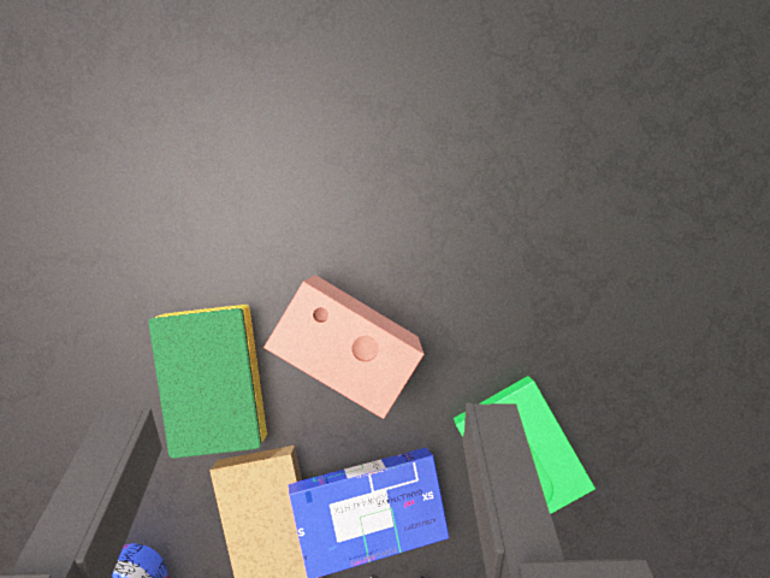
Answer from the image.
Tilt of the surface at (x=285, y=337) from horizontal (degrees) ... 0 degrees
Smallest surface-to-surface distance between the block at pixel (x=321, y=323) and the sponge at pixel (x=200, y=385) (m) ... 0.020 meters
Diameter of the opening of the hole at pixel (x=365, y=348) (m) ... 0.016 meters
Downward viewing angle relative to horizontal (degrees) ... 85 degrees
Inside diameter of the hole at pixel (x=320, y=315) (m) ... 0.010 meters
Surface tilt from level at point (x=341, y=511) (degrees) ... 11 degrees
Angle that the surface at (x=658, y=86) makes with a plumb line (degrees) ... 90 degrees
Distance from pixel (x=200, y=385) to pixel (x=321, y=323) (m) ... 0.105 meters
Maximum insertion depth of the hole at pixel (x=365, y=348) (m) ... 0.006 meters
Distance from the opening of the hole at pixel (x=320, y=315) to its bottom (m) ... 0.010 meters
